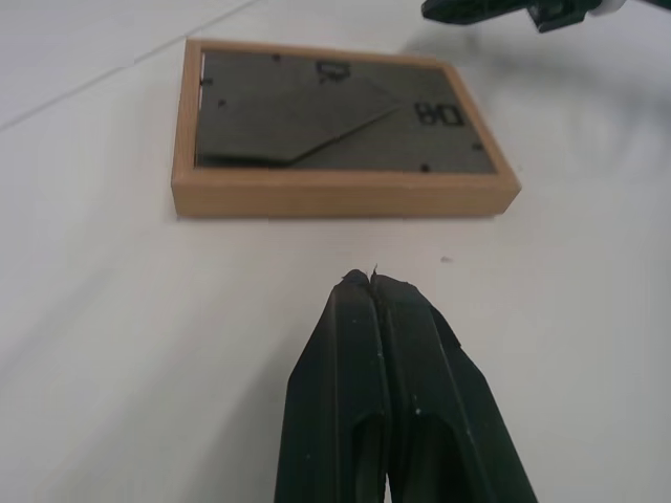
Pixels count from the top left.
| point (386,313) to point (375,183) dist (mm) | 110 |
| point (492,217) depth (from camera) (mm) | 207 |
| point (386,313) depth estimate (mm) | 73 |
